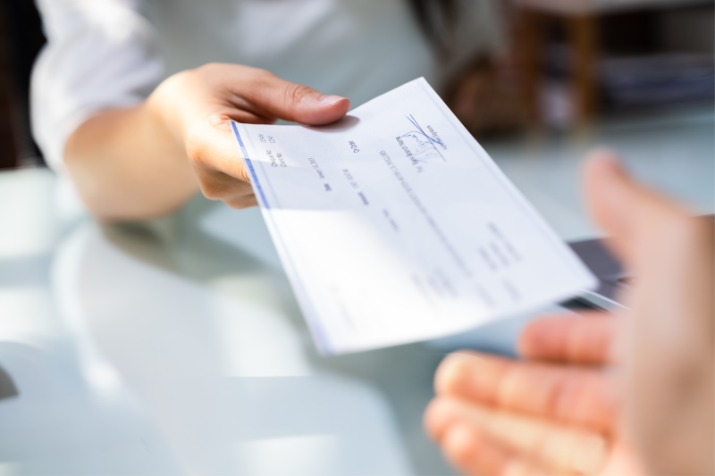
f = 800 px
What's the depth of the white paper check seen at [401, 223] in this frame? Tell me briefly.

30.3cm or so.

